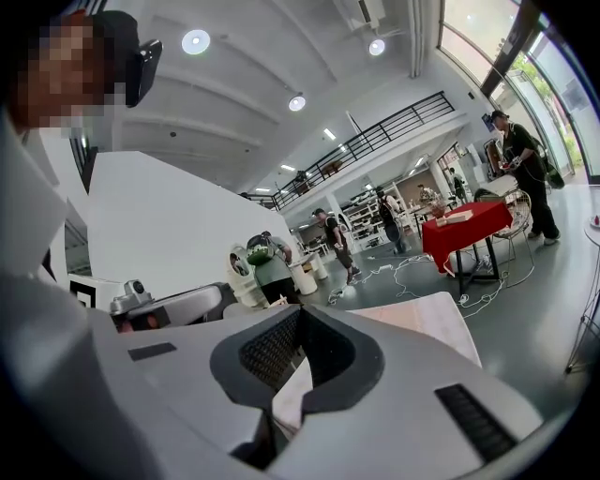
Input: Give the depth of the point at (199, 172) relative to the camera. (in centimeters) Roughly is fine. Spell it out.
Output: five hundred sixty-six centimetres
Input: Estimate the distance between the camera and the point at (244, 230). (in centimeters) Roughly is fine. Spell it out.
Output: two hundred eighty-three centimetres
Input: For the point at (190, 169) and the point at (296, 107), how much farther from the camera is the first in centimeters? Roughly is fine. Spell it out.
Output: one hundred eighty-four centimetres
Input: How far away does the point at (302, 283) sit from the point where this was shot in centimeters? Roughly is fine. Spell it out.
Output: three hundred centimetres
